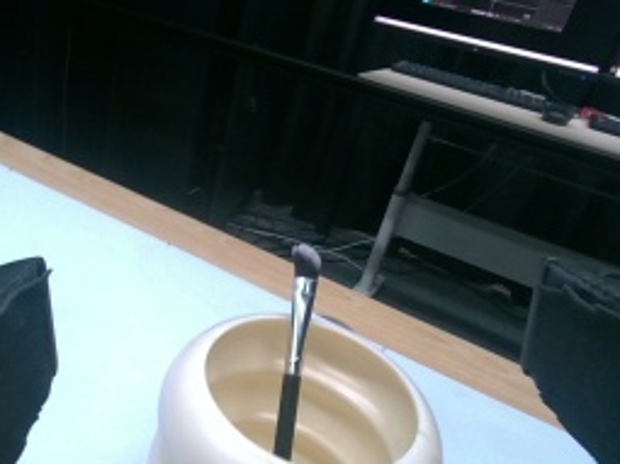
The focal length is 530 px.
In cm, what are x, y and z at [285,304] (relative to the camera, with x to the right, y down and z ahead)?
(-2.0, 5.8, 42.0)

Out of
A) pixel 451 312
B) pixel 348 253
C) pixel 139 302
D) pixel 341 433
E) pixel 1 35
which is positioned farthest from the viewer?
pixel 348 253

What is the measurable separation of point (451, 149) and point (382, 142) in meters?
0.28

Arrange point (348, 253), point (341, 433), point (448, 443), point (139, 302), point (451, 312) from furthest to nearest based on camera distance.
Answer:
point (348, 253)
point (451, 312)
point (139, 302)
point (448, 443)
point (341, 433)

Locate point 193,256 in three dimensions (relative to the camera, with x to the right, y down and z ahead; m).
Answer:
(-0.100, 0.021, 0.444)

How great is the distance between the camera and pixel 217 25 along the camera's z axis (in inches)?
58.74

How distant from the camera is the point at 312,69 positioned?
111.8cm

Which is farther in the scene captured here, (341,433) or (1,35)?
(1,35)

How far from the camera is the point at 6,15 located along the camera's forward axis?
128.4 cm

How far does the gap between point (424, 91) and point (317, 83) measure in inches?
11.50

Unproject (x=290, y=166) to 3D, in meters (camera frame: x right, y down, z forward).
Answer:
(-0.083, -0.259, 2.118)

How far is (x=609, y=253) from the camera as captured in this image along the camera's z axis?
5.628 feet

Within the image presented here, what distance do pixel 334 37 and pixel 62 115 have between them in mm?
1018

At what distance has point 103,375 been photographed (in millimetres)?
295

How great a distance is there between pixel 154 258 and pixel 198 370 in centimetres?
26.3

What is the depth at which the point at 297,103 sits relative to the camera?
2.03m

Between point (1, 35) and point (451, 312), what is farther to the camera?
point (451, 312)

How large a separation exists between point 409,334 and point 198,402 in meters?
0.32

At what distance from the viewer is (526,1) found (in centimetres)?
142.6

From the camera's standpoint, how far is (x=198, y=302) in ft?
1.27

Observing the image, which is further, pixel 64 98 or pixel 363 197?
pixel 363 197

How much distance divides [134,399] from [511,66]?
1503 millimetres

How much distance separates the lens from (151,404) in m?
0.29
